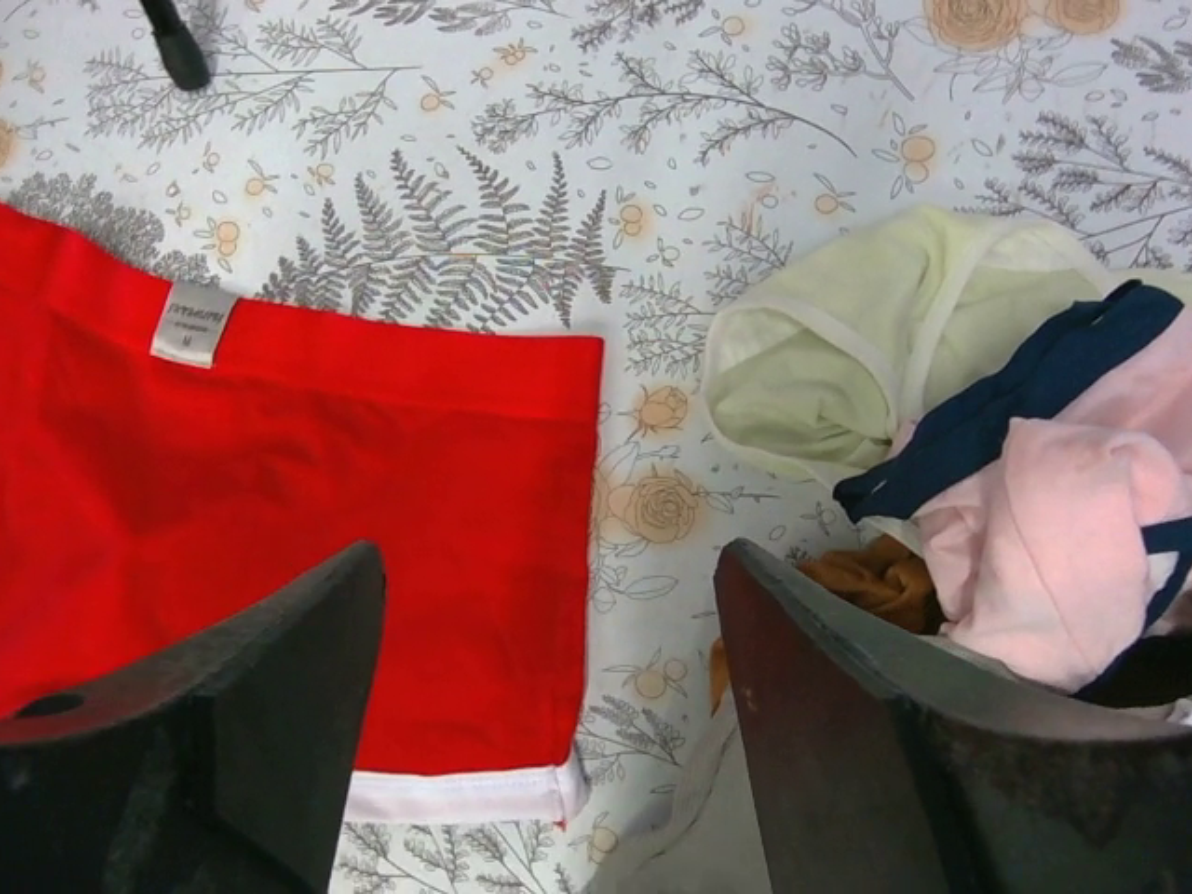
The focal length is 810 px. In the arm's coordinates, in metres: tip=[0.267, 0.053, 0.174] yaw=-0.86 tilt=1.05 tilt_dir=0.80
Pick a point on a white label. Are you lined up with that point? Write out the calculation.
White label: pixel (198, 308)
Going straight down, the gripper lands at: (621, 574)
Gap right in the image: about -0.184 m
Gap up in the image: about 0.116 m
Image right, in the arm's axes = (cos(yaw), sin(yaw)) = (cos(-0.86), sin(-0.86)) = (0.652, -0.758)
Image up, in the arm's axes = (-sin(yaw), cos(yaw)) = (0.758, 0.652)
Move = gap right * image right + gap up * image up = -0.184 * (0.652, -0.758) + 0.116 * (0.758, 0.652) = (-0.032, 0.215) m
New position = tip + move = (0.267, 0.053) + (-0.032, 0.215) = (0.235, 0.268) m
Length of the move = sqrt((-0.032)^2 + 0.215^2) = 0.217 m
Lined up (within 0.02 m)? 0.217 >= 0.02, so no
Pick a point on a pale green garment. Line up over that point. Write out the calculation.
Pale green garment: pixel (904, 308)
Going straight down, the gripper lands at: (621, 574)
Gap right in the image: about 0.107 m
Gap up in the image: about 0.095 m
Image right, in the arm's axes = (cos(yaw), sin(yaw)) = (cos(-0.86), sin(-0.86)) = (0.652, -0.758)
Image up, in the arm's axes = (-sin(yaw), cos(yaw)) = (0.758, 0.652)
Move = gap right * image right + gap up * image up = 0.107 * (0.652, -0.758) + 0.095 * (0.758, 0.652) = (0.142, -0.019) m
New position = tip + move = (0.267, 0.053) + (0.142, -0.019) = (0.409, 0.034) m
Length of the move = sqrt(0.142^2 + (-0.019)^2) = 0.143 m
Lined up already (within 0.02 m)? 0.143 >= 0.02, so no
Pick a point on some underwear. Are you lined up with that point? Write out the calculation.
Underwear: pixel (71, 492)
Going straight down, the gripper lands at: (621, 574)
Gap right in the image: about -0.221 m
Gap up in the image: about 0.033 m
Image right, in the arm's axes = (cos(yaw), sin(yaw)) = (cos(-0.86), sin(-0.86)) = (0.652, -0.758)
Image up, in the arm's axes = (-sin(yaw), cos(yaw)) = (0.758, 0.652)
Move = gap right * image right + gap up * image up = -0.221 * (0.652, -0.758) + 0.033 * (0.758, 0.652) = (-0.119, 0.189) m
New position = tip + move = (0.267, 0.053) + (-0.119, 0.189) = (0.148, 0.242) m
Length of the move = sqrt((-0.119)^2 + 0.189^2) = 0.223 m
Lined up (within 0.02 m)? 0.223 >= 0.02, so no
